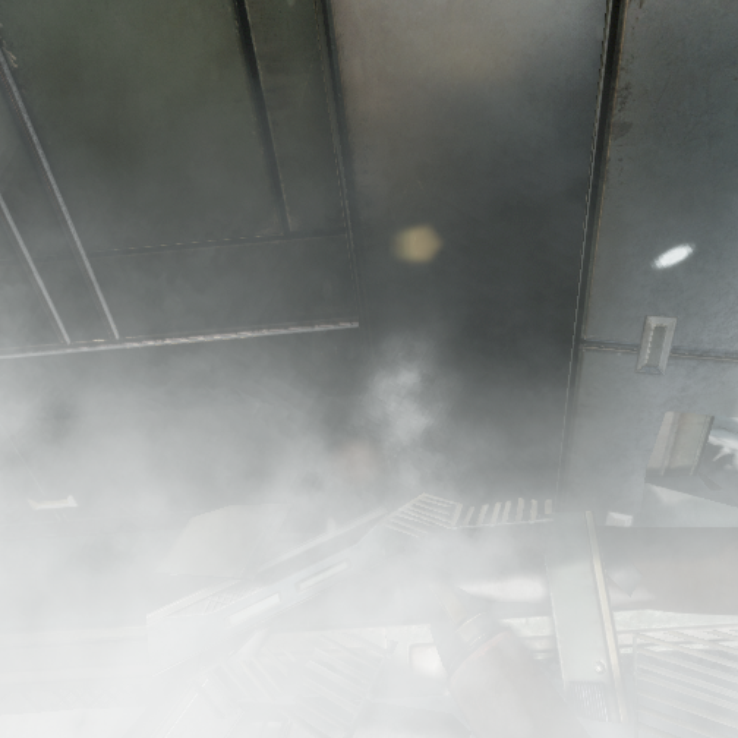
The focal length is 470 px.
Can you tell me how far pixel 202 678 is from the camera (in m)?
2.03

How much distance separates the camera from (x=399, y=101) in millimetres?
1780

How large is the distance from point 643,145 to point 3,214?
2354 mm

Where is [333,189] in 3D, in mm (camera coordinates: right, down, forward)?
(-134, -688, 1749)

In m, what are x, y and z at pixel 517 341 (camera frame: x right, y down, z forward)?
(0.74, -0.14, 2.29)

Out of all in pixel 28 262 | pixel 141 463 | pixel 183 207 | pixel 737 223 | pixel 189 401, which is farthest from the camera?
pixel 141 463

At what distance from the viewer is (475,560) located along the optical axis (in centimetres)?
222

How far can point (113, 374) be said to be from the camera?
88.2 inches

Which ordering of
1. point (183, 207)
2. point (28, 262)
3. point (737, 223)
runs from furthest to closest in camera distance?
point (28, 262), point (183, 207), point (737, 223)

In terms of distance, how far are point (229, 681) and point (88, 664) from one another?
71cm

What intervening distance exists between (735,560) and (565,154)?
1.88m

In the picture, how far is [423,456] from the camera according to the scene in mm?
2778

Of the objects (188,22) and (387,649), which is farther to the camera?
(387,649)

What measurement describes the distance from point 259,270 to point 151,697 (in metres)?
1.97

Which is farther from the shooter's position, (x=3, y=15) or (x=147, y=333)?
(x=147, y=333)

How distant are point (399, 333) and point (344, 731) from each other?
1628 millimetres

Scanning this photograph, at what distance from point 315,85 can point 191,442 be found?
5.79 feet

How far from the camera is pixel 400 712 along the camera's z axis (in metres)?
1.96

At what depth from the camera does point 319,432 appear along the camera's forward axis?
2.40 m

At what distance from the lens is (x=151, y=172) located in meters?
1.74

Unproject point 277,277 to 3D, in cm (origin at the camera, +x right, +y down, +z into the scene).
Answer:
(-38, -39, 195)

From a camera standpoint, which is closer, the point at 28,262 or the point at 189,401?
the point at 28,262

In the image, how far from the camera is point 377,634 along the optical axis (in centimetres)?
219
